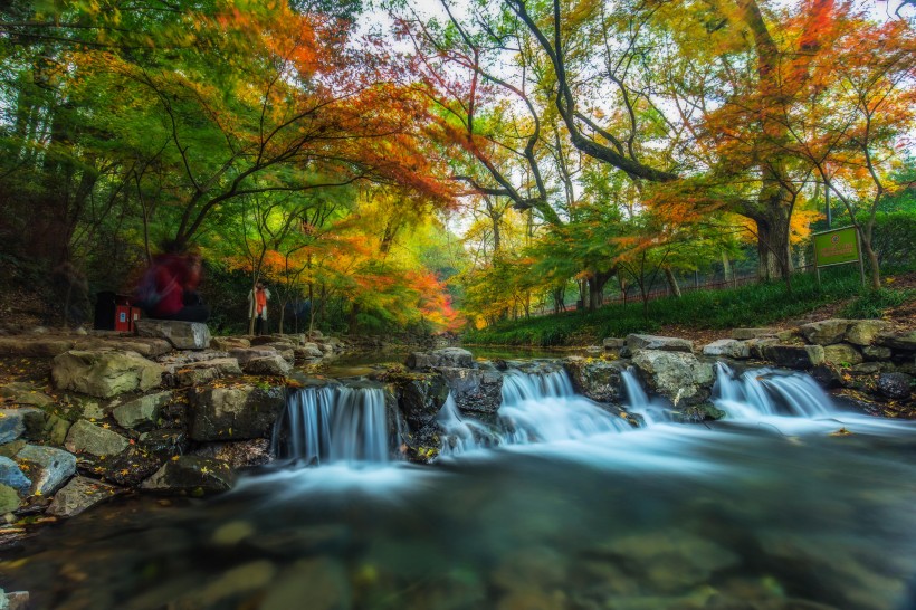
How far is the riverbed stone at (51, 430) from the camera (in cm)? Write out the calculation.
Edges: (25, 425), (71, 425)
Real size ≈ 37.9 cm
Size in the image = 71 - 25 = 46 px
Focal length ≈ 380 px
Depth = focal length × real size / size in the image = 380 × 37.9 / 46 = 313.1 cm
